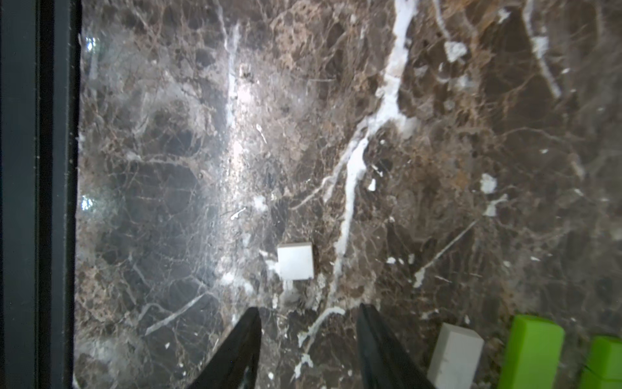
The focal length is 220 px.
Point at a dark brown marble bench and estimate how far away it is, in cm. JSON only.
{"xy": [161, 175], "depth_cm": 11.9}
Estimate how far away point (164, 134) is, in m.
0.117
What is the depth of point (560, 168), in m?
0.108
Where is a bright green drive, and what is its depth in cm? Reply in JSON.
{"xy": [531, 353], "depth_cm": 10.9}
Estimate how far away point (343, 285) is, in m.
0.119
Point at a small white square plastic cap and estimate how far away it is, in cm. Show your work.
Pixel: (295, 262)
Edges: (294, 243), (296, 279)
Size in pixels = √((296 - 294)² + (279 - 243)²) = 36 px
Real size ≈ 1.7 cm
Distance = focal length · real size / size in pixels = 220 · 1.7 / 36 = 10.4 cm
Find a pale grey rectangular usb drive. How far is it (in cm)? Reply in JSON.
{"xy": [456, 349], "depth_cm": 11.2}
